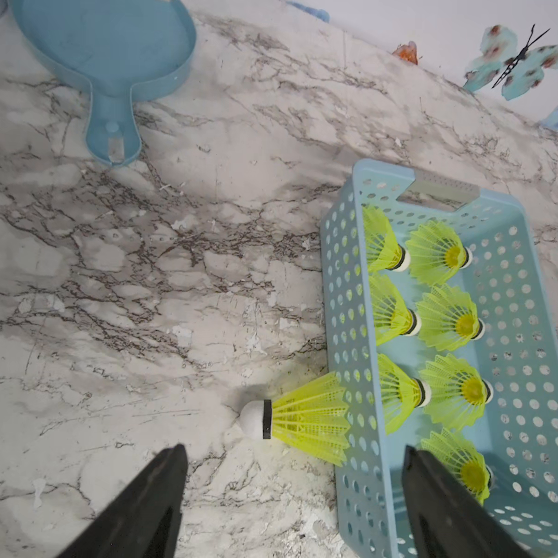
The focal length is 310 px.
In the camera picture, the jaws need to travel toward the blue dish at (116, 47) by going up.
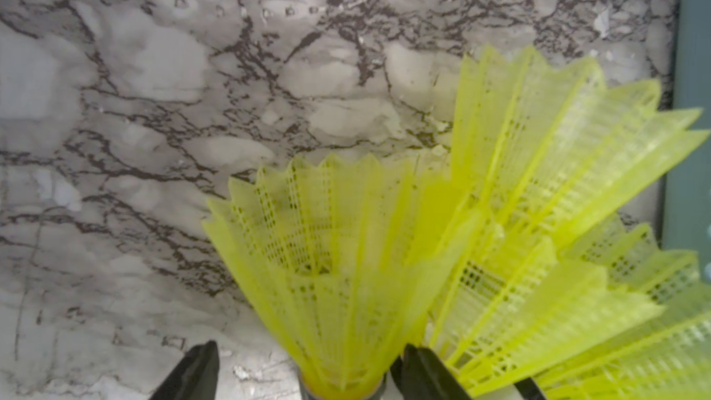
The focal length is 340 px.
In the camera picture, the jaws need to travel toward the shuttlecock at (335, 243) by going up.
